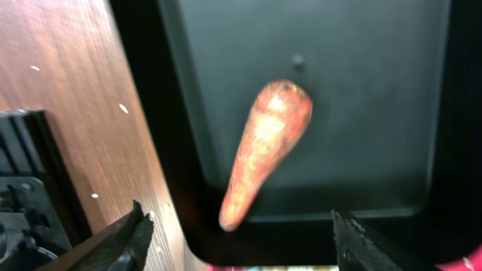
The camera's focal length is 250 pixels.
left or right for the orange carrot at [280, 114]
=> right
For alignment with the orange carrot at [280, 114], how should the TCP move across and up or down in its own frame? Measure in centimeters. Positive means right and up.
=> 2.4, 2.0
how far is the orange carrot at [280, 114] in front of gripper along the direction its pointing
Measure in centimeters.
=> 6.5
